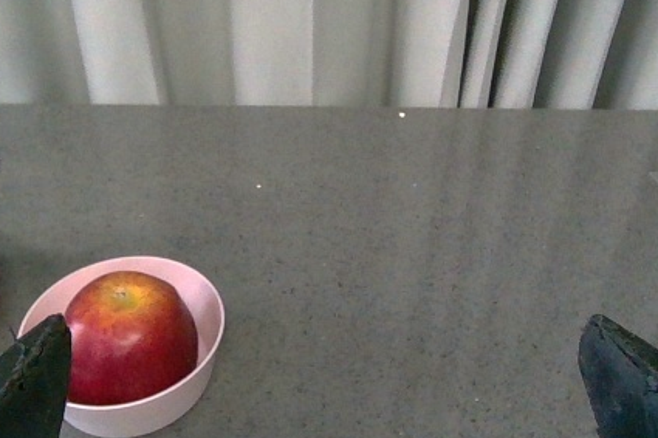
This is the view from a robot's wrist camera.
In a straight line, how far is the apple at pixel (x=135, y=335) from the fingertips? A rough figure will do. 24 cm
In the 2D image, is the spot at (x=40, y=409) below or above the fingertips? below
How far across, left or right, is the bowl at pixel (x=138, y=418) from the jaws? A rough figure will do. 8 cm to the left
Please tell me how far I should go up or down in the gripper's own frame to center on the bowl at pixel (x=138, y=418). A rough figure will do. 19 cm down
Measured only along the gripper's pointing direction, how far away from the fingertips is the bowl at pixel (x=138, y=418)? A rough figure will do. 15 cm
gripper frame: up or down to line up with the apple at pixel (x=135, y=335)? down
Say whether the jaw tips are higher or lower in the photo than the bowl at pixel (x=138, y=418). higher
